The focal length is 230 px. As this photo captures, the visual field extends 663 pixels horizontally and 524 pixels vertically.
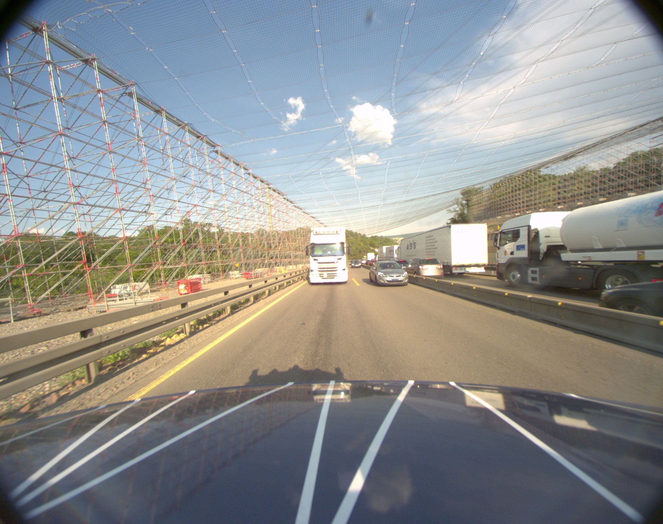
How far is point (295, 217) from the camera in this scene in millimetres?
67073

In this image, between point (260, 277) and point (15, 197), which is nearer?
point (15, 197)

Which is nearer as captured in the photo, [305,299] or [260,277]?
[305,299]

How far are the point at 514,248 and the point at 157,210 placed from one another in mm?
30855

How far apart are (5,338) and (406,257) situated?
2864 cm

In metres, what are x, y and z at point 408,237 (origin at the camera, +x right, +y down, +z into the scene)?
(8.83, -3.20, 27.20)

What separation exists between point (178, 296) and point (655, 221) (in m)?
21.4

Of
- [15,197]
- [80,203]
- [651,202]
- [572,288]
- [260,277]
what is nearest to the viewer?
[651,202]

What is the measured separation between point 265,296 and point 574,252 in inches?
494

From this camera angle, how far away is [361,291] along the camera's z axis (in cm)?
1234

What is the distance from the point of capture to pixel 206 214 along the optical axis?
26.6 meters

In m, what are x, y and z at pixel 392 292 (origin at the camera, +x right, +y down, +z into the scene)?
(2.90, 1.36, 11.28)

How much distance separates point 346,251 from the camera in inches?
629

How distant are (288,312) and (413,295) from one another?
18.8 ft

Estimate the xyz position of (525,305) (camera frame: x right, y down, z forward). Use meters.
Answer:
(4.75, 1.02, 5.75)

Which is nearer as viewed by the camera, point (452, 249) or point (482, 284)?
point (482, 284)

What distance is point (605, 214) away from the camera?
7505mm

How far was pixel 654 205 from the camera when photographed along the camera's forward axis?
6.35 m

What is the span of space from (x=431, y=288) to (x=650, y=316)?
7.53 metres

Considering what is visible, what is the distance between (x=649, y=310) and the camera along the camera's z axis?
4.08m

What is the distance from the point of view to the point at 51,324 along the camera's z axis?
32.4ft

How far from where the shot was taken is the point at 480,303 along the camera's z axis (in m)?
7.55

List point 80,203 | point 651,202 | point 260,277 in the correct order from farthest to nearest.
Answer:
point 260,277 → point 80,203 → point 651,202
